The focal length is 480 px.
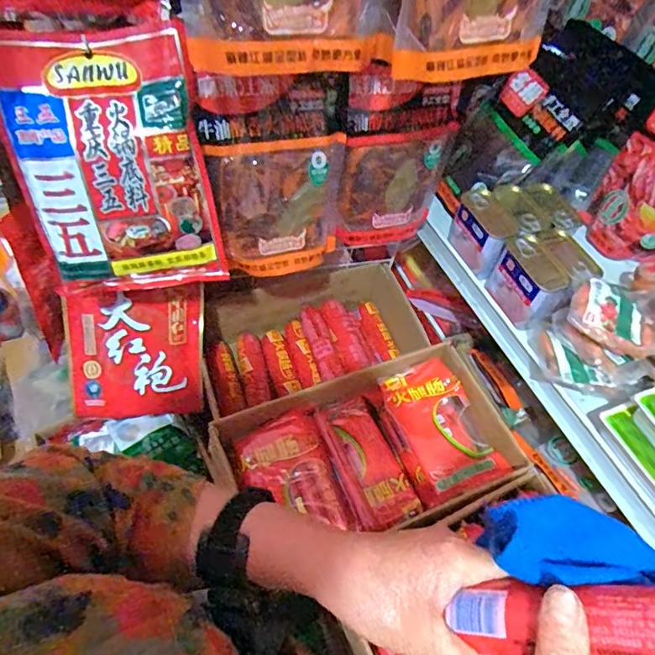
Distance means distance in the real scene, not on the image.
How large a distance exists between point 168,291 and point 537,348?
497mm

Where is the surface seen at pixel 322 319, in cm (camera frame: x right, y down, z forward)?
(-0.9, -1.3, 79.1)

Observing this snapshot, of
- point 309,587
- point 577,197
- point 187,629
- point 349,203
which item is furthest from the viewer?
point 577,197

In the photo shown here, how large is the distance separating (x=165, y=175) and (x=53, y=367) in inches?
25.33

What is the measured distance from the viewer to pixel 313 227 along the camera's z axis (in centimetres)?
59.8

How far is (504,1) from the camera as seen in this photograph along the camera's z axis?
0.439 m

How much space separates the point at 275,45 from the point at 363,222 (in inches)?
12.06

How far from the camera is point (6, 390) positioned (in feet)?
3.334

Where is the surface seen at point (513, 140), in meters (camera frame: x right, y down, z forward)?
(0.277, -0.278, 0.716)

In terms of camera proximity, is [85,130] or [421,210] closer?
[85,130]

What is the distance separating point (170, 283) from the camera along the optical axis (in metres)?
0.542

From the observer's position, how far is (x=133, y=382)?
661 millimetres

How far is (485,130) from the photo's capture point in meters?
0.743

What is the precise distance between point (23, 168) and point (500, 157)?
0.623 metres

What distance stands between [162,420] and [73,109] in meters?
0.592

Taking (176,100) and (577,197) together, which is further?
(577,197)

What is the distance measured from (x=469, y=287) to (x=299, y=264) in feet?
0.906

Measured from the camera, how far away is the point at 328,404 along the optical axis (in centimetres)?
64.7

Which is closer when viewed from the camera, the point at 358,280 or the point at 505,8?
the point at 505,8

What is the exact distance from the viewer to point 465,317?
2.817 feet

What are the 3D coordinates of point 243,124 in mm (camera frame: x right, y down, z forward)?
(-88, -214, 508)

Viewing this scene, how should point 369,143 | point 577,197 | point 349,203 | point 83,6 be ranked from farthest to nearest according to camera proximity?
point 577,197 > point 349,203 > point 369,143 > point 83,6

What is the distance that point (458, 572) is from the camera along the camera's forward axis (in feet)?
0.906
